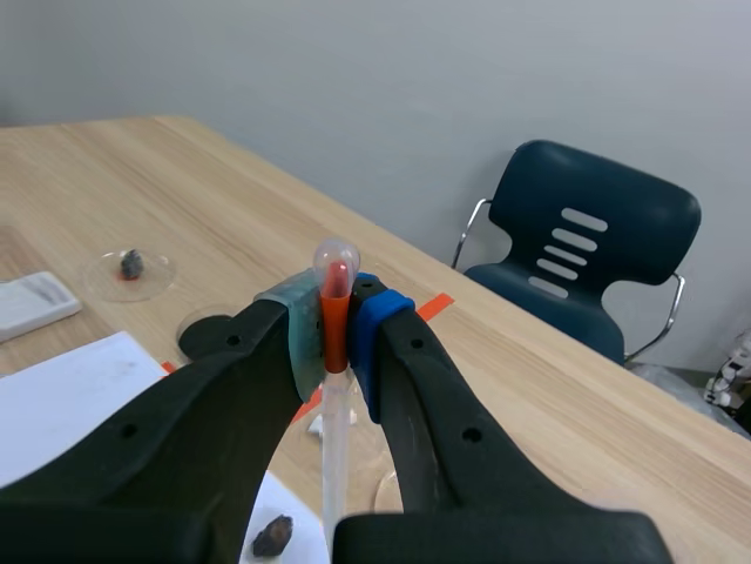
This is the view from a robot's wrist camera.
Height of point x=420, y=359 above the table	275 millimetres
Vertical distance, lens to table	330 millimetres
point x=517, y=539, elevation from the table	292 millimetres
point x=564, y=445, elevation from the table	0 millimetres
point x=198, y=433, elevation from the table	271 millimetres
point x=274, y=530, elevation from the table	19 millimetres
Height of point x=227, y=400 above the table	269 millimetres
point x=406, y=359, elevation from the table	274 millimetres
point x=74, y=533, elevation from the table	282 millimetres
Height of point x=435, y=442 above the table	278 millimetres
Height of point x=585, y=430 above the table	0 millimetres
